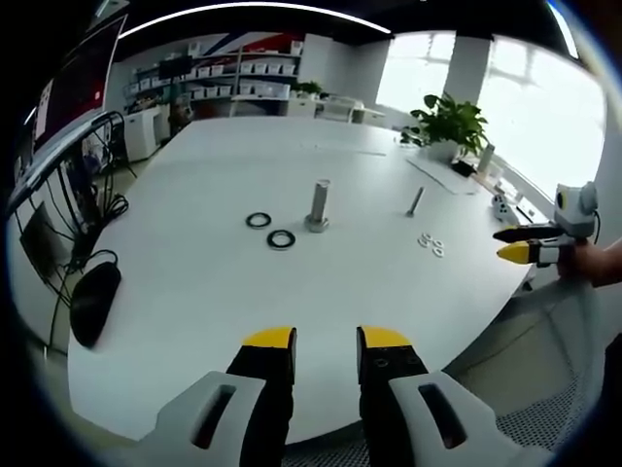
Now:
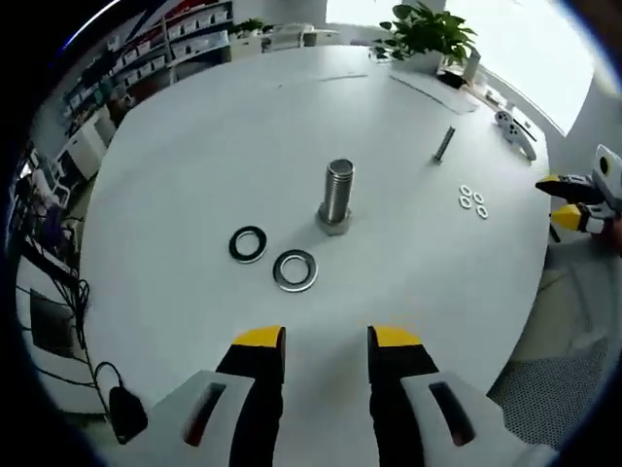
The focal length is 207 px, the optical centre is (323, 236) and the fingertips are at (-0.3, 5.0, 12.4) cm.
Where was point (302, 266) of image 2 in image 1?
[286, 239]
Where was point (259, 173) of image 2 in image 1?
[280, 191]
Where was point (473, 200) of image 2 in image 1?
[432, 243]
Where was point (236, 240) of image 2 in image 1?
[252, 217]
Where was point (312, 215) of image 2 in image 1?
[303, 217]
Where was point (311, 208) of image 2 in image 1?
[304, 213]
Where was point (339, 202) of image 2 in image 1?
[319, 206]
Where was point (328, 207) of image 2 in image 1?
[312, 210]
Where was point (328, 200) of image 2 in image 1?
[313, 206]
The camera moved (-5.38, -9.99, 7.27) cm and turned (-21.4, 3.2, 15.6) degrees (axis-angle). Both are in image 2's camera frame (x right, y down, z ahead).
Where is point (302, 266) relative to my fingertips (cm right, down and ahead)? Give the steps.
Match in image 1: (286, 239)
Lens distortion: small
Without the rotation = (286, 239) rotated by (21.4, -3.2, -15.6) degrees = (263, 172)
Parallax in y = 172 - 266 = -94 px
Pixels from centre = 172 - 236 = -64 px
Depth = (focal length * move down - pixels from centre * move ahead) / parallax = (207 * (-9.99) - (-64) * 7.27) / (-94) = (-2067.93 - (-465.28)) / (-94) = -1602.65 / (-94) = 17.0 cm
Right of the camera = (x - centre x) * depth / focal length = (302 - 323) * 17.0 / 207 = -1.7 cm
Down from the camera = (y - centre y) * depth / focal length = (266 - 236) * 17.0 / 207 = 2.5 cm
Offset = (right, down, depth) - fingertips = (-1.7, 2.5, 17.0) - (-0.3, 5.0, 12.4) = (-1.4, -2.5, 4.6) cm
Between the fingers? no
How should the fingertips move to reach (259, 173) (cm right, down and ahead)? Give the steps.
Match in image 1: (280, 191)
Lens distortion: small
Without the rotation = (280, 191) rotated by (21.4, -3.2, -15.6) degrees = (236, 116)
Parallax in y = 116 - 173 = -57 px
Pixels from centre = 116 - 236 = -120 px
Depth = (focal length * move down - pixels from centre * move ahead) / parallax = (207 * (-9.99) - (-120) * 7.27) / (-57) = (-2067.93 - (-872.4)) / (-57) = -1195.53 / (-57) = 21.0 cm
Right of the camera ~ -7.0 cm
Down from the camera ~ -6.9 cm
Offset = (right, down, depth) - fingertips = (-7.0, -6.9, 21.0) - (-0.3, 5.0, 12.4) = (-6.7, -11.9, 8.6) cm
Between the fingers? no
